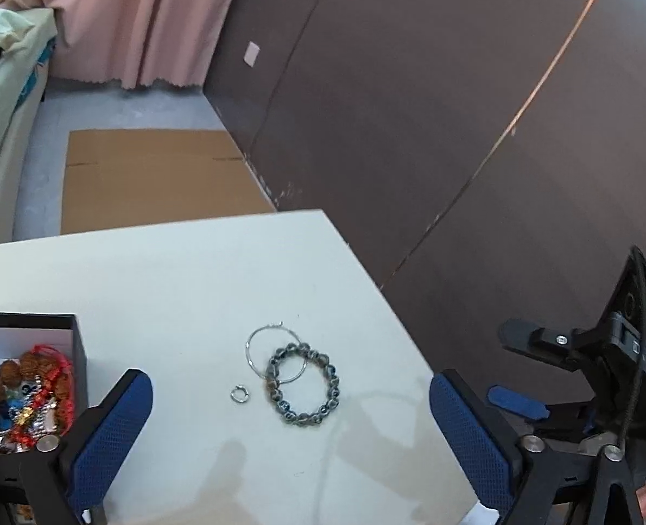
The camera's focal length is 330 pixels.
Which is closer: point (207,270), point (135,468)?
point (135,468)
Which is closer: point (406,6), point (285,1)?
point (406,6)
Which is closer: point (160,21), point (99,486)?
point (99,486)
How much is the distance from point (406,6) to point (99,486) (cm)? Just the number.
91.9
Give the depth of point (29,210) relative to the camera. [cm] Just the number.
66.1
